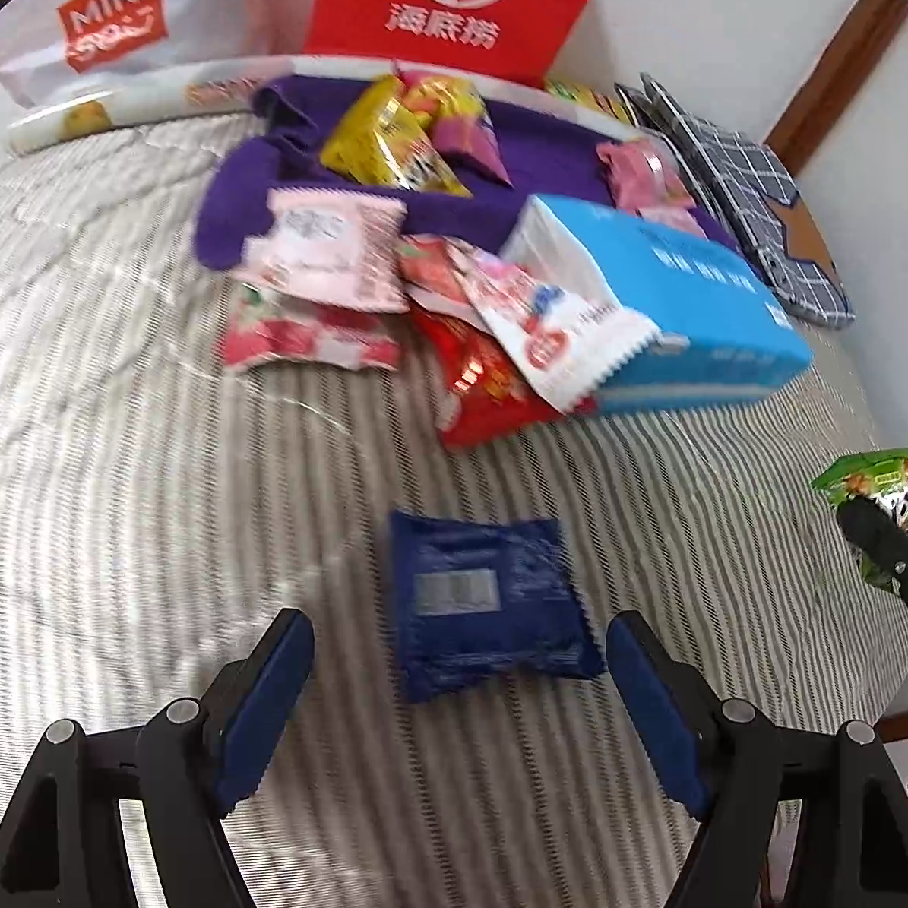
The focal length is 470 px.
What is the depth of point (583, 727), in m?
0.133
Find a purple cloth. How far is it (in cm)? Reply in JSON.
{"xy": [545, 153], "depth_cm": 31.1}
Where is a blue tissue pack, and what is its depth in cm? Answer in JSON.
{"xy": [727, 344], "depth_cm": 15.9}
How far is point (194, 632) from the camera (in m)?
0.111
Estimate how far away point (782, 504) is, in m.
0.213
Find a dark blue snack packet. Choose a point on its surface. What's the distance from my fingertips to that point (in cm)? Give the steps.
Where the fingertips would meet: at (459, 615), depth ≈ 13.1 cm
Dark blue snack packet: at (482, 598), depth ≈ 12.4 cm
Ahead = object depth − fingertip depth = 12.4 − 13.1 = -0.7 cm
Right of the fingertips ≈ 0.6 cm
Down from the fingertips ≈ -0.7 cm
Straight-line distance = √(ahead² + right² + down²) = √((-0.7)² + 0.6² + (-0.7)²) = 1.2 cm
